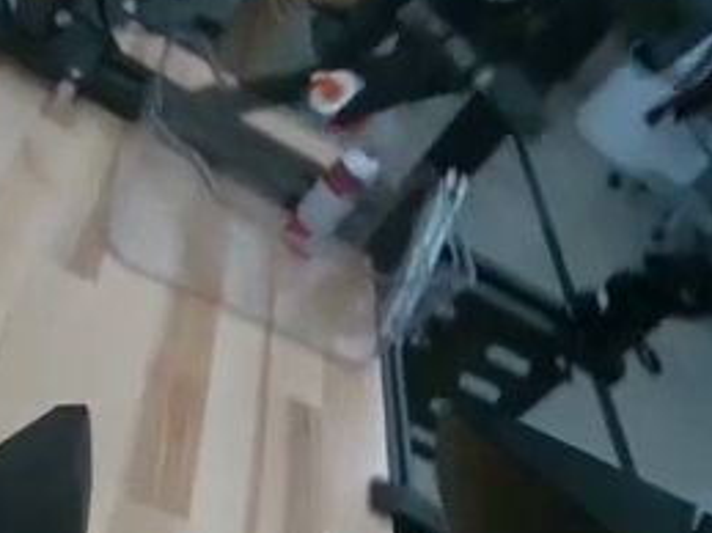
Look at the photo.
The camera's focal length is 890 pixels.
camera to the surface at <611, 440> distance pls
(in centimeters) 288.0cm
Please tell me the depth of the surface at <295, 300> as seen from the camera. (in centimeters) 69.9cm
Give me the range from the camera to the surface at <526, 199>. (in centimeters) 396.9cm
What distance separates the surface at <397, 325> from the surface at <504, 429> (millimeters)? 648mm
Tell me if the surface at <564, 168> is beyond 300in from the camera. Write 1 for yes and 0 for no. 0
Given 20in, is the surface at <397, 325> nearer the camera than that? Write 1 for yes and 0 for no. 0
